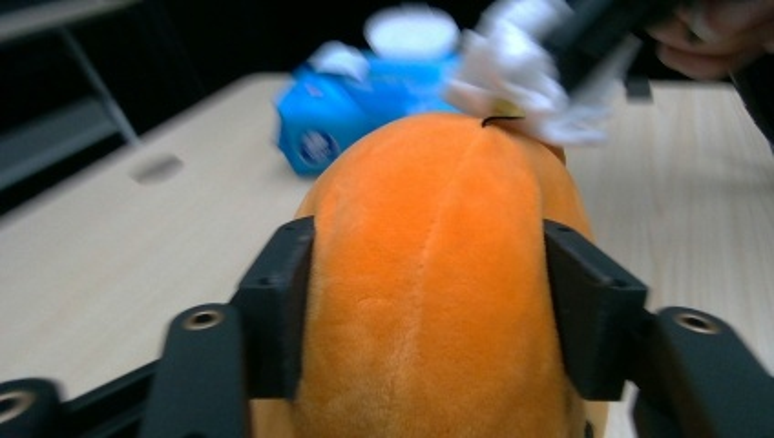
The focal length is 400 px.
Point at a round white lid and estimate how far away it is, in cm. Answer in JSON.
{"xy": [411, 31], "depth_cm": 38.2}
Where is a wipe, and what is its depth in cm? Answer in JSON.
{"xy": [524, 77], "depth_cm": 10.9}
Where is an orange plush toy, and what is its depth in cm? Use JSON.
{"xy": [439, 274], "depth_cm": 7.5}
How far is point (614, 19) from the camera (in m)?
0.118
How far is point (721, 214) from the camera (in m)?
0.237
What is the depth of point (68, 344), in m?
0.245
